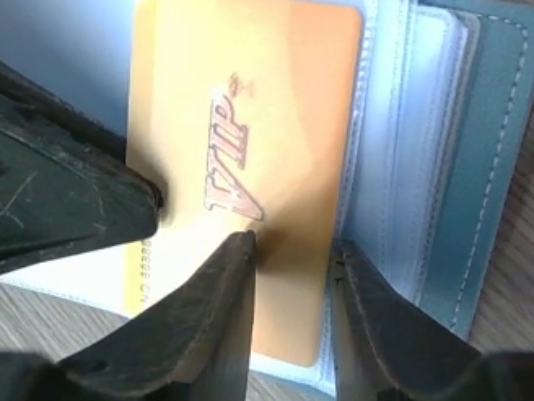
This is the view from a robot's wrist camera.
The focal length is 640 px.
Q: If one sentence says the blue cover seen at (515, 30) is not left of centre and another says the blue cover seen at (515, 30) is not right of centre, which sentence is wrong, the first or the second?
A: the second
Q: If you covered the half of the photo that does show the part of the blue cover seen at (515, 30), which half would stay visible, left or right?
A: left
